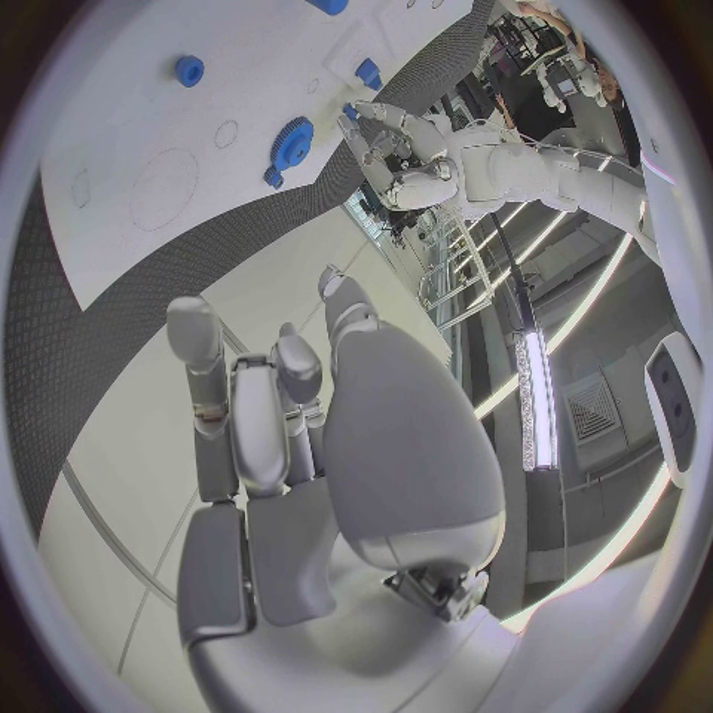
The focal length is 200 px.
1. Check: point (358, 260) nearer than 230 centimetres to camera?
Yes
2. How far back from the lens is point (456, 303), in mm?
~2798 millimetres
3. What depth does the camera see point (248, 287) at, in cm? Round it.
~82 centimetres
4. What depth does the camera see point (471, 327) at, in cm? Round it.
~271 centimetres
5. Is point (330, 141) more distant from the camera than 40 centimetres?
No
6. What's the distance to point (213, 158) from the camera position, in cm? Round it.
~12 centimetres
